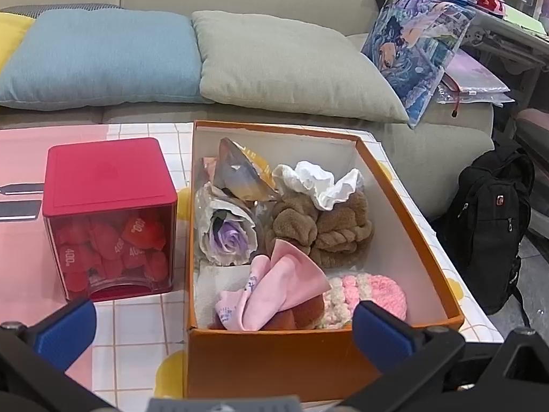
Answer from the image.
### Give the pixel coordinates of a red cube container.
column 109, row 217

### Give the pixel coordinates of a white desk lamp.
This photo doesn't show any white desk lamp.

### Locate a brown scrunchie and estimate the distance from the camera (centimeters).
column 319, row 224, 40.4 cm

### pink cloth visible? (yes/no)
Yes.

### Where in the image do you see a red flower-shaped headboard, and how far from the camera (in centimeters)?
I can't see the red flower-shaped headboard here.

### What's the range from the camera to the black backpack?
Around 81.6 cm.

